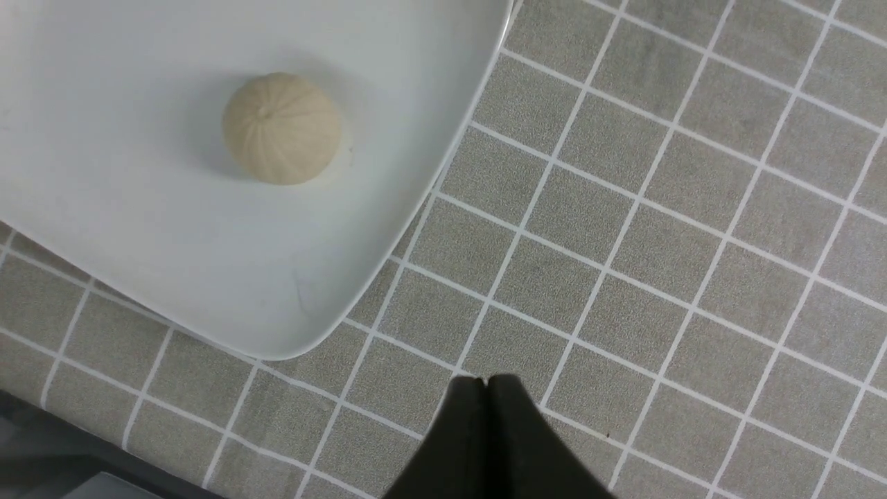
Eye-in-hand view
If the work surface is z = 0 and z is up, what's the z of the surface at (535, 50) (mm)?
around 0 mm
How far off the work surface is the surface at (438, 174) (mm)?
around 15 mm
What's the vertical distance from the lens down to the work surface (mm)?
around 327 mm
